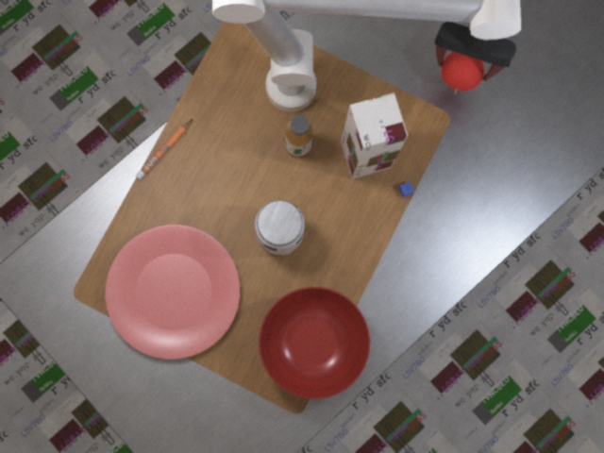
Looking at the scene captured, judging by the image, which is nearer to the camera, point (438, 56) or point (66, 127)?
point (438, 56)

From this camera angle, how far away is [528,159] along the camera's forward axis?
5.229 ft

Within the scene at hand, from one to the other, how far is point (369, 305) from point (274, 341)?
6.90 inches

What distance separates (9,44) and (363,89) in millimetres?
1112

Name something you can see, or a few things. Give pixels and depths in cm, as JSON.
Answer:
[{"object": "box", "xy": [373, 135], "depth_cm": 136.3}, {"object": "plate", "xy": [172, 292], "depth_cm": 154.0}]

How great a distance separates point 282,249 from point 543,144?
508mm

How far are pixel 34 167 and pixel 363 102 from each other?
115.5cm

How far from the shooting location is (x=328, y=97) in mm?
1604

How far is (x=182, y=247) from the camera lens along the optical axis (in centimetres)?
154.8

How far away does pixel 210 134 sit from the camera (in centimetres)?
158.9

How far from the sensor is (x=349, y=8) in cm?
118.2

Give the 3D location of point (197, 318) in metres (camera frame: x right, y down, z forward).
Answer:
(-0.177, 0.156, 1.533)

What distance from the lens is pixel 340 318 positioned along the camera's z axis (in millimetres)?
1527

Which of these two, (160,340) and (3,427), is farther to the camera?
(3,427)

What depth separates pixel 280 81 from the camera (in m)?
1.452

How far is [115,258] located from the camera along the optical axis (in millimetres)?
1537

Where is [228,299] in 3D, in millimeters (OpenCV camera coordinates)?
(-124, 124, 1532)
